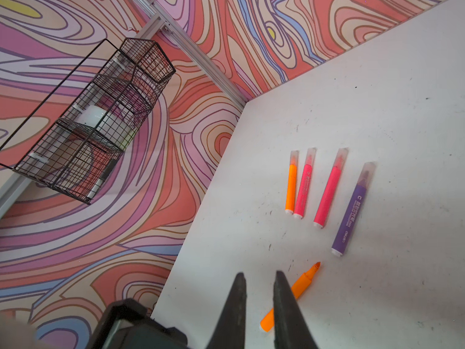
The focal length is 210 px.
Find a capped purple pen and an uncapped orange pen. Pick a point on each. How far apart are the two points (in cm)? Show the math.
Capped purple pen: pixel (350, 217), depth ≈ 29.6 cm
Uncapped orange pen: pixel (306, 280), depth ≈ 29.0 cm
Difference across the image ≈ 10.3 cm
Depth difference = 29.6 - 29.0 = 0.6 cm
Distance = √(difference across the image² + depth difference²) = √(10.3² + 0.6²) = 10.3 cm
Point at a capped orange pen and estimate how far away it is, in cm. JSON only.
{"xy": [291, 189], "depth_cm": 39.8}
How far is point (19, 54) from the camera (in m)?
0.452
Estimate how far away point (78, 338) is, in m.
0.478
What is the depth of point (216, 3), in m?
0.590
